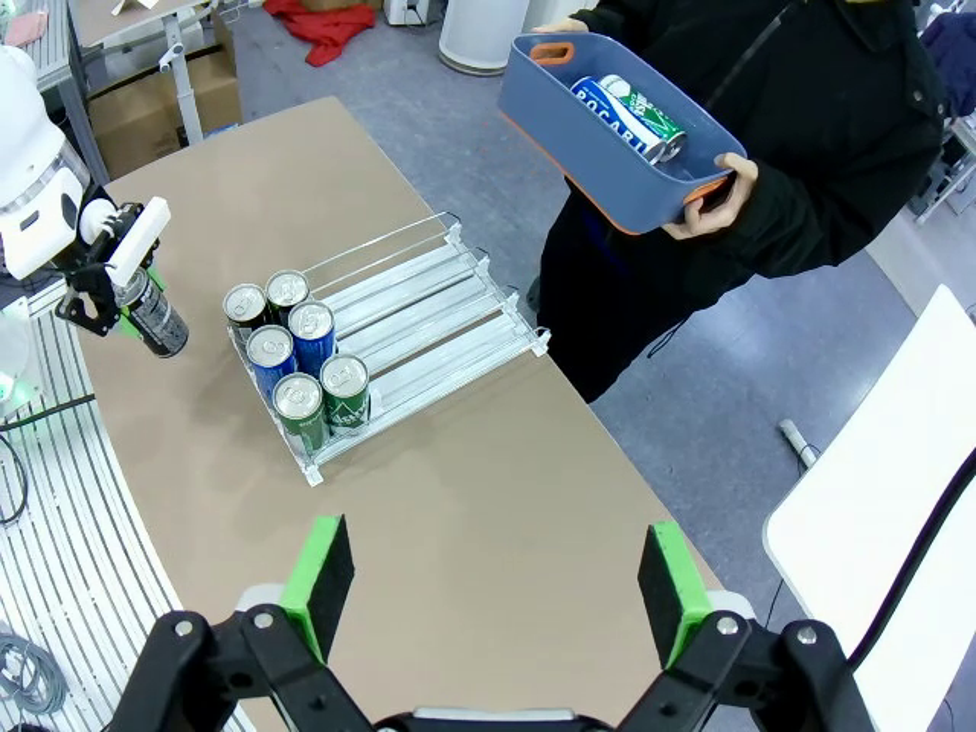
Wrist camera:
> If this photo were printed on thin paper and viewed from the front, which side would the blue can at (272, 359) be on, left or right?
Left
> If a marble started at the blue can at (272, 359) and rolled straight toward the right edge of the photo, would it cross the photo's centre line?
Yes
> Which of the blue bin at (638, 194) or the green can at (343, 374) would need the larger backdrop to be photographed in full?
The blue bin
